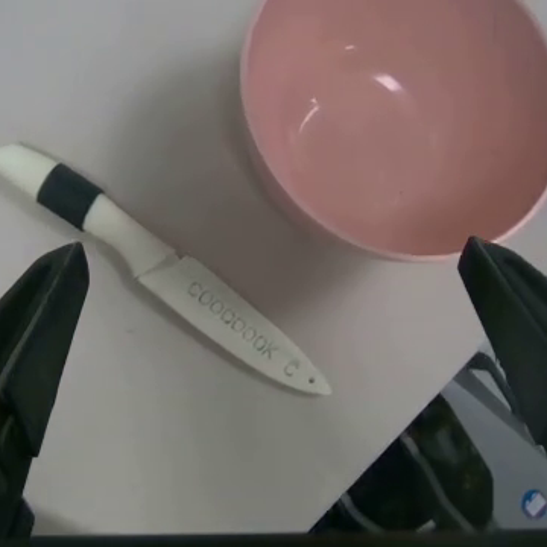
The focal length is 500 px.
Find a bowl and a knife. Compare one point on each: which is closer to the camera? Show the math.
Bowl: pixel (401, 122), depth ≈ 27.8 cm
Knife: pixel (167, 274), depth ≈ 24.9 cm
Comparison: 24.9 < 27.8
Closer to the camera: knife
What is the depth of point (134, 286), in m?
0.255
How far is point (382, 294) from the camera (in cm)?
27.3
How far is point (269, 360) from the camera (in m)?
0.250
